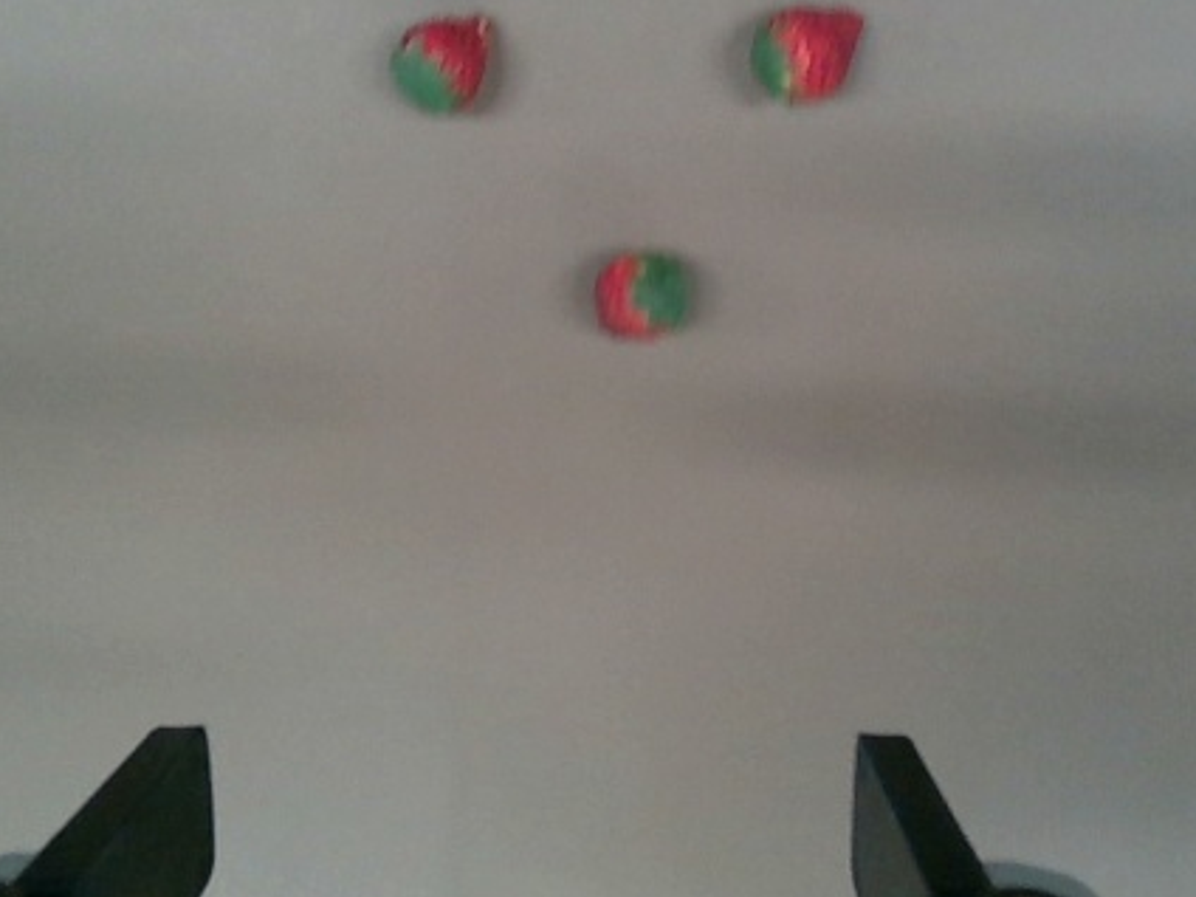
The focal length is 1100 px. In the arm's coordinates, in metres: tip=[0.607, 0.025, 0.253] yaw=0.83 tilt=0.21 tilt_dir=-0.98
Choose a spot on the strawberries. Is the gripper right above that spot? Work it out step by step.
Strawberries: pixel (641, 294)
Where the gripper would land: (611, 319)
Offset right in the picture ≈ 0.011 m
Offset up in the picture ≈ 0.009 m
Picture right, in the arm's axes = (cos(yaw), sin(yaw)) = (cos(0.83), sin(0.83)) = (0.675, 0.738)
Picture up, in the arm's axes = (-sin(yaw), cos(yaw)) = (-0.738, 0.675)
Move = offset right * picture right + offset up * picture up = 0.011 * (0.675, 0.738) + 0.009 * (-0.738, 0.675) = (0.001, 0.014) m
Target = tip + move = (0.607, 0.025) + (0.001, 0.014) = (0.608, 0.039) m
Length of the move = sqrt(0.001^2 + 0.014^2) = 0.014 m
Lined up (within 0.02 m)? 0.014 < 0.02, so yes
